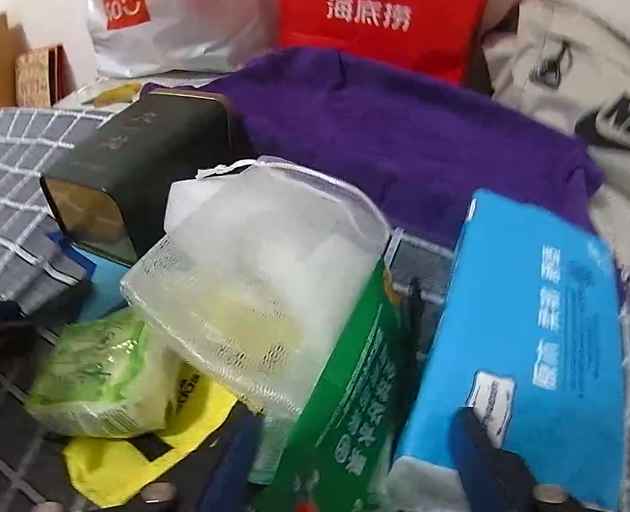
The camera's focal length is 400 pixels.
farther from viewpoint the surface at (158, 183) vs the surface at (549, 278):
the surface at (158, 183)
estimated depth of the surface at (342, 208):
7.0 in
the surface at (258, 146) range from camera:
11.0 in
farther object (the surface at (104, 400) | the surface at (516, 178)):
the surface at (516, 178)
